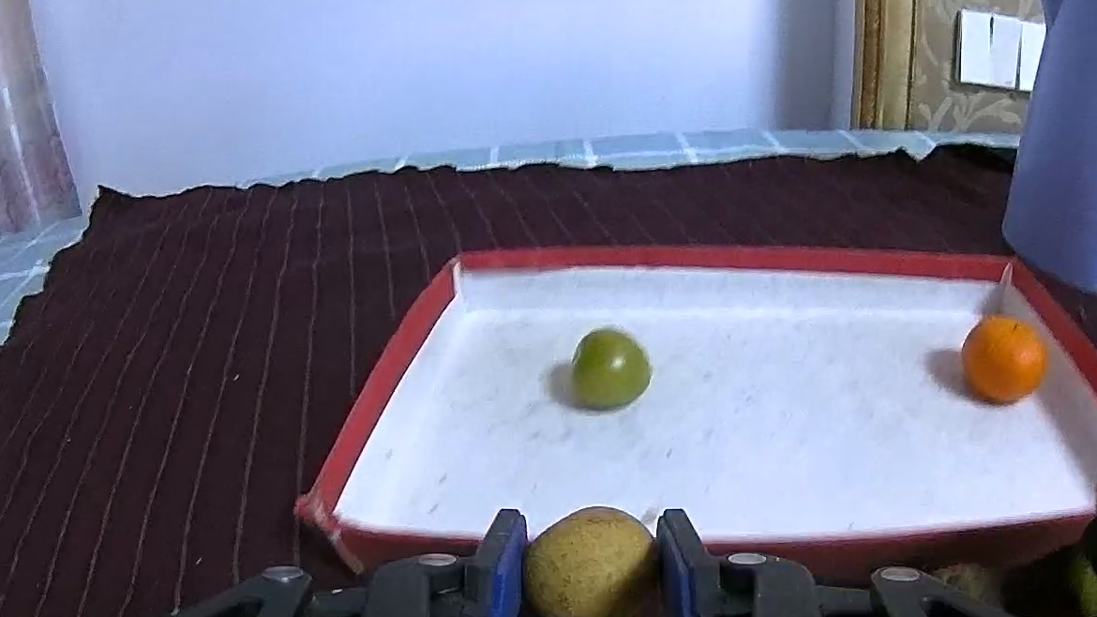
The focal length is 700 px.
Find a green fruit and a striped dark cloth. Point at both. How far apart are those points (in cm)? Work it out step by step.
Green fruit: pixel (609, 367), depth ≈ 29.6 cm
Striped dark cloth: pixel (120, 464), depth ≈ 28.6 cm
Gap across the image ≈ 24.3 cm
Depth gap = 29.6 - 28.6 = 1.0 cm
Straight-line distance = sqrt(gap across the image^2 + depth gap^2) = sqrt(24.3^2 + 1.0^2) = 24.3 cm
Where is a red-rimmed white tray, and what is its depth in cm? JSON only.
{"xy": [808, 417], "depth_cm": 29.5}
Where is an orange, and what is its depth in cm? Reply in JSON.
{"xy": [1000, 350], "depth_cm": 28.2}
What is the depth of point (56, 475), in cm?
27.7
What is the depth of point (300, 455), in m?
0.29
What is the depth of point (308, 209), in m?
0.54
